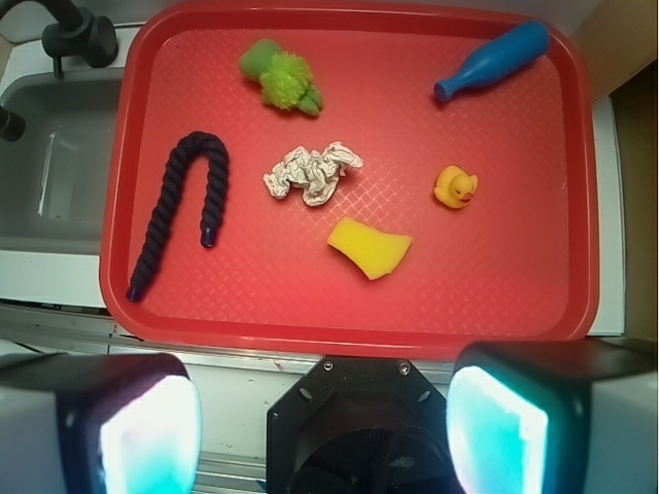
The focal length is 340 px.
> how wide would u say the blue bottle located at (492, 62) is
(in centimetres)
Maybe 3.3 cm.
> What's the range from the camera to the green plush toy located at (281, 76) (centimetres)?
It's roughly 28.3 cm from the lens.
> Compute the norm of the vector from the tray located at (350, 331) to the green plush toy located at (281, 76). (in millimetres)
The distance is about 222 mm.
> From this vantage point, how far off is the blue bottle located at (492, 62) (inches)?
Close to 10.8 in.
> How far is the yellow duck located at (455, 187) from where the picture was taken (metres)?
Around 0.274 m.
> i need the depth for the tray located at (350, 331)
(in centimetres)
Somewhere near 28.0 cm.
